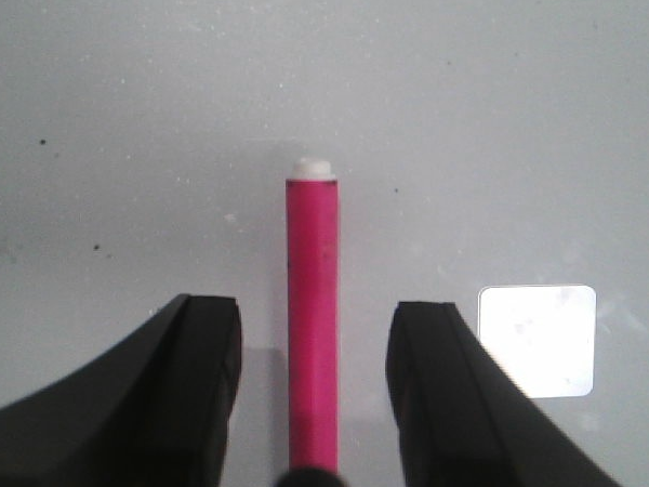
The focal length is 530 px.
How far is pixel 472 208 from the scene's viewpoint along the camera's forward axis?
17.0 centimetres

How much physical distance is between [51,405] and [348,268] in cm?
10.9

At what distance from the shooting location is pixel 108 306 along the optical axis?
171 mm

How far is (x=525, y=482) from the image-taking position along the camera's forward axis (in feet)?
0.217

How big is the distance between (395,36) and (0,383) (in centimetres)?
16.7

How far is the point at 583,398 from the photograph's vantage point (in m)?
0.179

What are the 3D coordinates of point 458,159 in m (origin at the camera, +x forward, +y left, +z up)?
(0.167, -0.042, 0.027)

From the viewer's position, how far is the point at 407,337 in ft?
0.330

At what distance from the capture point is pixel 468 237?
0.171 m

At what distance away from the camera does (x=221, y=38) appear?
6.33 inches

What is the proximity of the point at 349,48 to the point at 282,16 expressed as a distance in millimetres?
23

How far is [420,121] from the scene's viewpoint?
0.166 m

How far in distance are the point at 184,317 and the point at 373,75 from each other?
0.099 m

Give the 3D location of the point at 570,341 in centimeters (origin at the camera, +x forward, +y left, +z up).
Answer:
(17.7, -8.0, -3.2)

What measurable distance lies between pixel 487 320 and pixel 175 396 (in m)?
0.119

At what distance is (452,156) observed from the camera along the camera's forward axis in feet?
0.549

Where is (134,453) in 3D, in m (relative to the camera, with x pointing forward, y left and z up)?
(0.073, 0.026, -0.028)

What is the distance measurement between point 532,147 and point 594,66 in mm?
31
